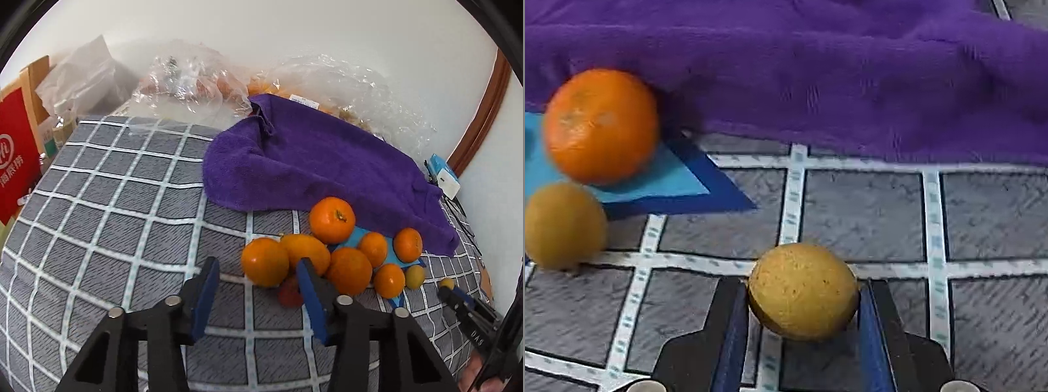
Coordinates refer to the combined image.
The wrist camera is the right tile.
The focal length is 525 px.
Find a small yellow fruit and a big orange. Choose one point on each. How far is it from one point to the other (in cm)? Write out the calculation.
Small yellow fruit: at (803, 291), depth ~ 11.1 cm
Big orange: at (600, 125), depth ~ 15.6 cm
Gap in the image plane ~ 7.5 cm
Depth gap = 15.6 - 11.1 = 4.5 cm
Distance = sqrt(gap in the image plane**2 + depth gap**2) = sqrt(7.5**2 + 4.5**2) = 8.7 cm
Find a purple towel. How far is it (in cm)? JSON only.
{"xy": [759, 1], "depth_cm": 23.0}
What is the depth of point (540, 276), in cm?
14.7
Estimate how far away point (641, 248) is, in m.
0.153
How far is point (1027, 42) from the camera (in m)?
0.148
